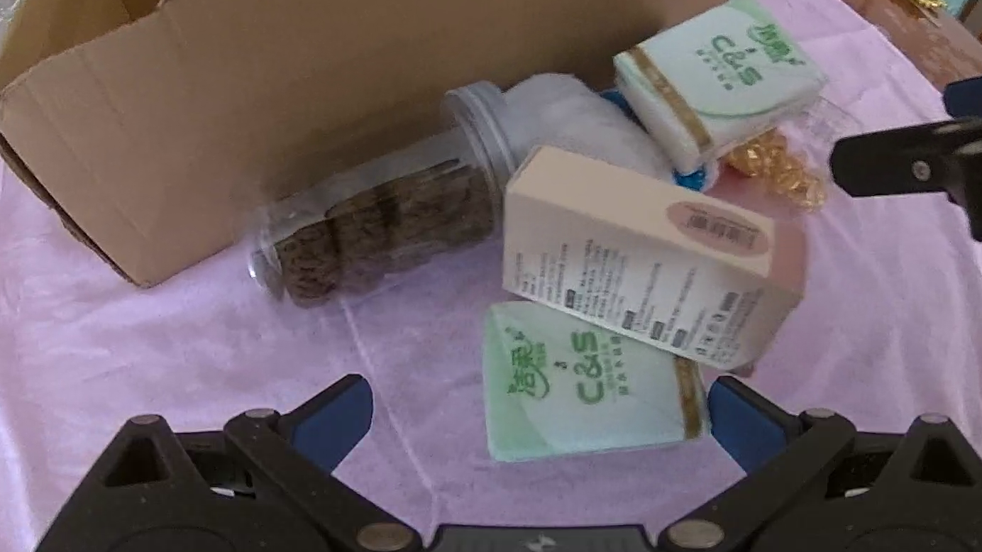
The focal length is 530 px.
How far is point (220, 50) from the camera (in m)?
0.11
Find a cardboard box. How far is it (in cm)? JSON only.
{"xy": [348, 63], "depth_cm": 14.1}
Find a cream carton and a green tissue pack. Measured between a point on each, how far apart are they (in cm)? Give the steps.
Cream carton: pixel (639, 255), depth ≈ 12.4 cm
Green tissue pack: pixel (589, 389), depth ≈ 14.1 cm
Difference in the image plane ≈ 3.8 cm
Depth difference = 14.1 − 12.4 = 1.7 cm
Total distance = √(difference in the image plane² + depth difference²) = √(3.8² + 1.7²) = 4.2 cm
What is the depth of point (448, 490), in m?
0.14
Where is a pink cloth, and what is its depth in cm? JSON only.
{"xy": [157, 347], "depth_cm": 15.5}
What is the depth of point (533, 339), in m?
0.15
